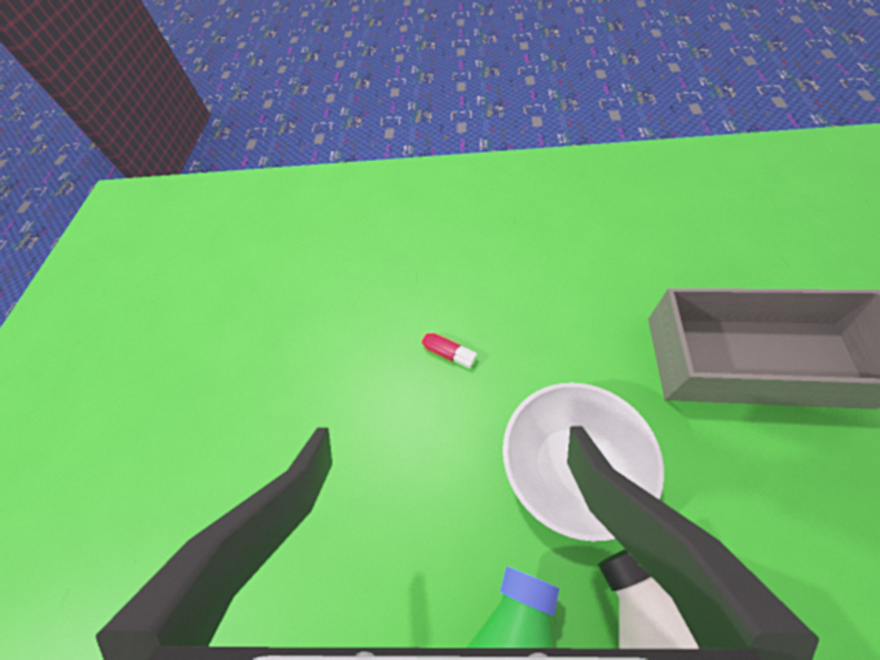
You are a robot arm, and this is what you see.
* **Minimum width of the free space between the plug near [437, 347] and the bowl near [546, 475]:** 5.8 cm
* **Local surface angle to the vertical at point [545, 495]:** 45°
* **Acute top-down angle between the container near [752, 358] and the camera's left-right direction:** 5°
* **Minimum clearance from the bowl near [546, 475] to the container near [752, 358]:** 3.9 cm
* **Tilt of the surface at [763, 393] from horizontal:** 90°
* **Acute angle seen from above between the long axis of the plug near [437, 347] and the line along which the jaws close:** 30°
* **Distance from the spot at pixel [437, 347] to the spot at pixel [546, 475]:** 12.3 cm
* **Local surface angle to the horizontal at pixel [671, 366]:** 90°
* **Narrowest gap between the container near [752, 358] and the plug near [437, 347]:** 13.8 cm
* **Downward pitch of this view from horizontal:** 59°
